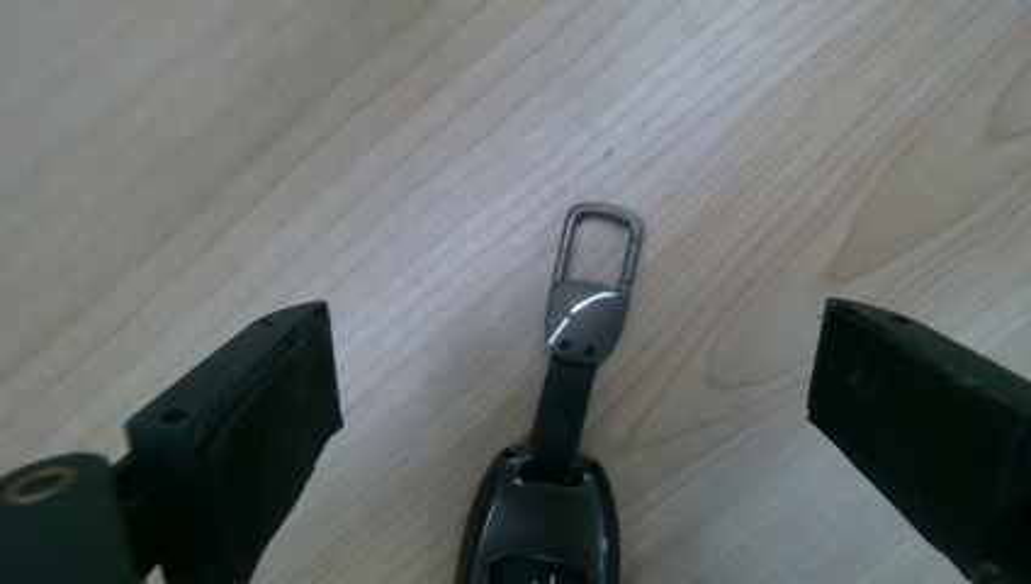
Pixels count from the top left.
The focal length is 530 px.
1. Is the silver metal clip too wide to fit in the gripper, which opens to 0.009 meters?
yep
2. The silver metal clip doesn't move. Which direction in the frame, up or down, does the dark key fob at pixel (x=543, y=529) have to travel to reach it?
up
